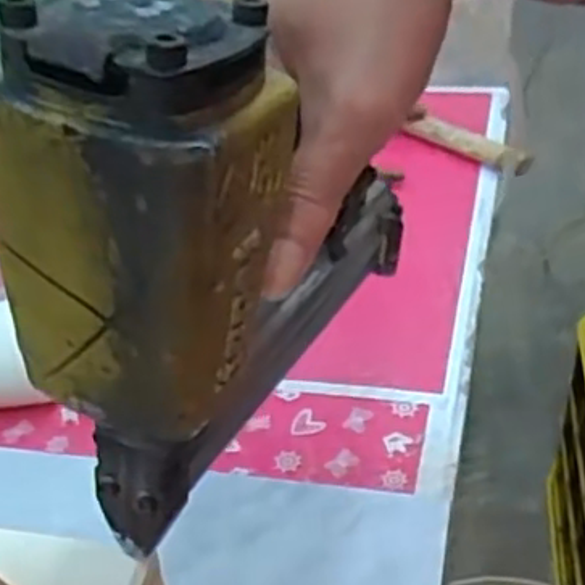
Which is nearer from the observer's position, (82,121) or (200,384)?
(82,121)

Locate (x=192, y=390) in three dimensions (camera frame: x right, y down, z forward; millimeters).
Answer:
(-25, 25, 233)

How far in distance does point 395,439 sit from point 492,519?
81.1 centimetres

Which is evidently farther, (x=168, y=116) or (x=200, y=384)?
(x=200, y=384)

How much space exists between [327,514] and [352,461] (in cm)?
4.7

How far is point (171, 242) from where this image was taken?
0.668 ft

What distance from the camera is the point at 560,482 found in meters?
1.27

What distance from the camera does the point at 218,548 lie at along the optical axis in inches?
17.97

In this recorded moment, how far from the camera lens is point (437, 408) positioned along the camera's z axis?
1.747 ft

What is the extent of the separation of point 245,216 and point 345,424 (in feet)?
1.08

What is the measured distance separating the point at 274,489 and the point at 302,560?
4.9 cm

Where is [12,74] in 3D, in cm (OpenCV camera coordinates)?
(-5.9, -4.6, 20.2)

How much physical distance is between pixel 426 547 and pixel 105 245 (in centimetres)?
29.6

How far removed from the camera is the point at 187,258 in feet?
0.68

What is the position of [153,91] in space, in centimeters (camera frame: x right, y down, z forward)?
(-2.8, -4.0, 19.1)

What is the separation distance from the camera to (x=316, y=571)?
0.44m

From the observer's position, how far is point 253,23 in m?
0.21

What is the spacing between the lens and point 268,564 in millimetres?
446

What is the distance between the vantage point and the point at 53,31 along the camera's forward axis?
194 millimetres
